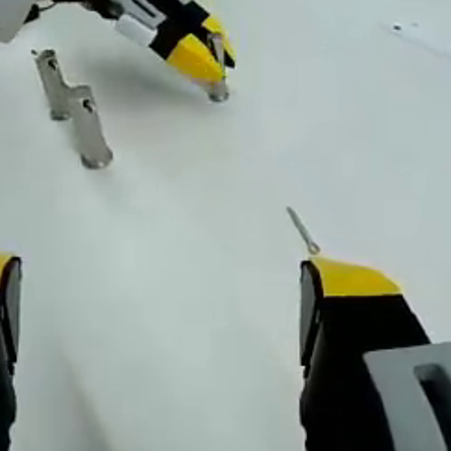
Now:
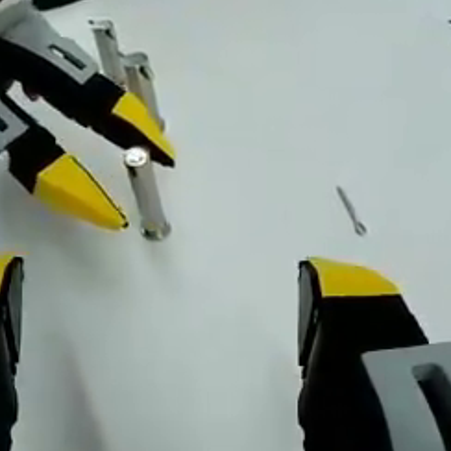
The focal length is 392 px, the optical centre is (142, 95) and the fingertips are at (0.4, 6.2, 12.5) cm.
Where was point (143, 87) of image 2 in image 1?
[87, 121]
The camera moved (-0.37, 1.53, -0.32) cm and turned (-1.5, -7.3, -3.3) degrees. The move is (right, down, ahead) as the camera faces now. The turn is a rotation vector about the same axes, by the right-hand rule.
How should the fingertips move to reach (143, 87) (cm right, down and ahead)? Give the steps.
In image 1: (87, 121)
Lens distortion: small
With the camera's turn undone = (87, 121) rotated by (1.5, 7.3, 3.3) degrees = (136, 109)
Shift in y = 109 - 87 = 22 px
Pixels from centre = 109 - 95 = 14 px
Depth = (focal length * move down - pixels from centre * move ahead) / shift = (392 * 1.53 - 14 * (-0.32)) / 22 = (599.76 - (-4.48)) / 22 = 604.24 / 22 = 27.5 cm
Right of the camera = (x - centre x) * depth / focal length = (143 - 142) * 27.5 / 392 = 0.1 cm
Down from the camera = (y - centre y) * depth / focal length = (87 - 95) * 27.5 / 392 = -0.6 cm
Offset = (right, down, depth) - fingertips = (0.1, -0.6, 27.5) - (0.4, 6.2, 12.5) = (-0.3, -6.8, 15.0) cm
Is that point where the fingertips would close? no
